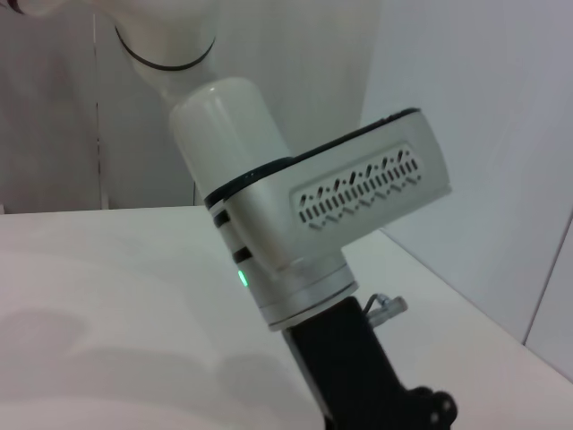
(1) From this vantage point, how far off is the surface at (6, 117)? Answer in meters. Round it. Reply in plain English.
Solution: The distance from the camera to the surface at (6, 117) is 1.56 m.
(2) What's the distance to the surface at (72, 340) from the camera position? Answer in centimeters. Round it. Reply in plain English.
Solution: From the lens, the surface at (72, 340) is about 47 cm away.
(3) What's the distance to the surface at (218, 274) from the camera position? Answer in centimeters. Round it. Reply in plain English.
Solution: The surface at (218, 274) has a depth from the camera of 61 cm.
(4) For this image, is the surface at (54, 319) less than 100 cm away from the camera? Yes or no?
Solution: yes
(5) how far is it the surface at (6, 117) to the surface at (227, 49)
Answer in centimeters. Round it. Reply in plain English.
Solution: The surface at (6, 117) and the surface at (227, 49) are 66 cm apart.
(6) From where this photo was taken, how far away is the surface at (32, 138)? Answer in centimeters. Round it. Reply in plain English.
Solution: The distance between the lens and the surface at (32, 138) is 162 cm.
